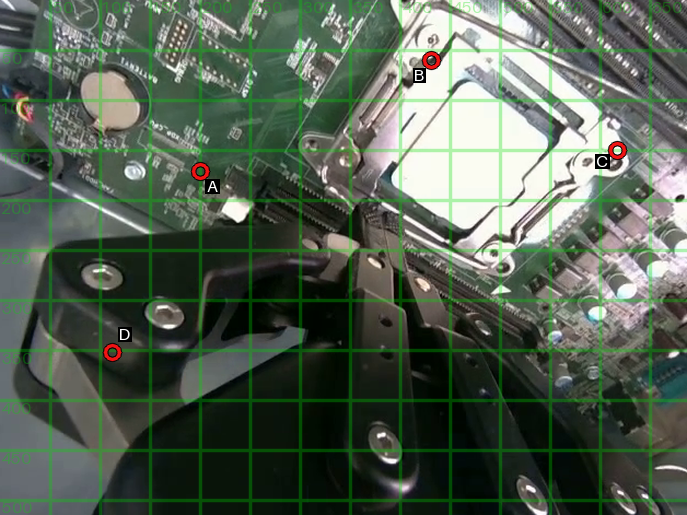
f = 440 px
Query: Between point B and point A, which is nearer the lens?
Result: point B
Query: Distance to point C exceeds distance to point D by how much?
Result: 3.4 inches
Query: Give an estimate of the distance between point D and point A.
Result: 4.4 inches
